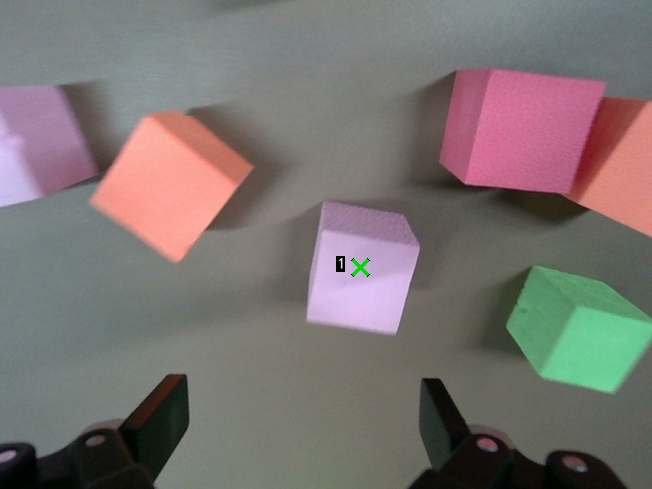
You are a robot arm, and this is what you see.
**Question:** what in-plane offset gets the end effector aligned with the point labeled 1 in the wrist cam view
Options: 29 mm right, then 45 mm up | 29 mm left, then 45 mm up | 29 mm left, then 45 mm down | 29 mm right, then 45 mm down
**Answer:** 29 mm right, then 45 mm up

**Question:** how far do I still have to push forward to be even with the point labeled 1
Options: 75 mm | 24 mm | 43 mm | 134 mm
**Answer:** 75 mm

